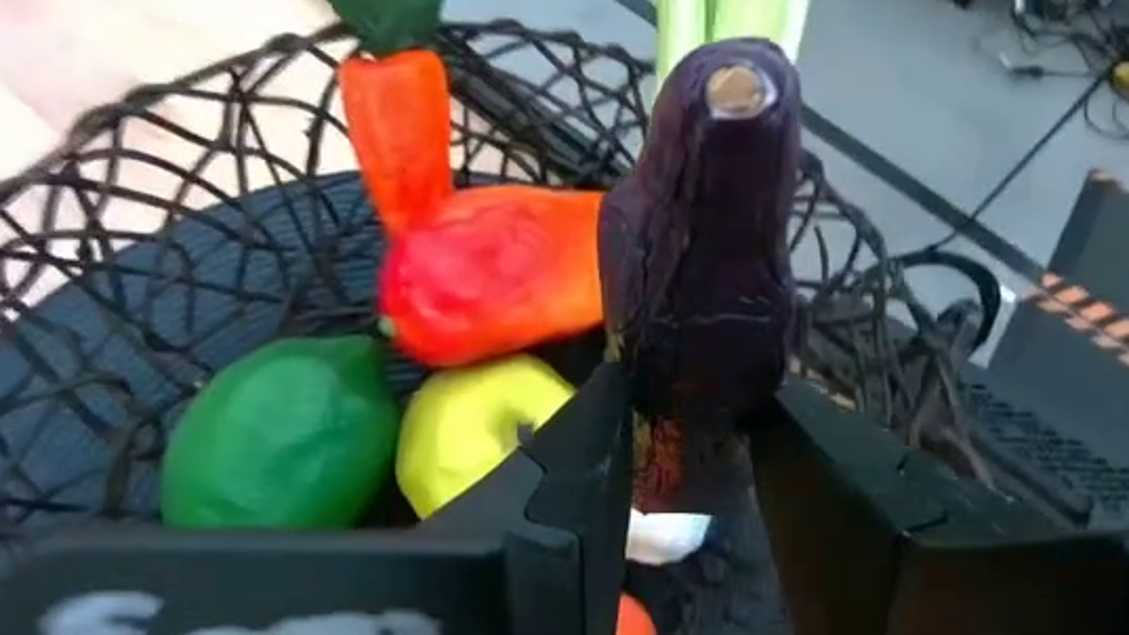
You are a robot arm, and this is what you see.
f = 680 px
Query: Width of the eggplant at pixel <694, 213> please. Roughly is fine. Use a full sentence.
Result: To fit around the eggplant at pixel <694, 213>, the fingers should spread 26 mm.
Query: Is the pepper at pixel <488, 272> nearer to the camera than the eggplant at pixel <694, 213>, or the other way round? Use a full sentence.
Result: Between the eggplant at pixel <694, 213> and the pepper at pixel <488, 272>, the lens is nearest to the eggplant.
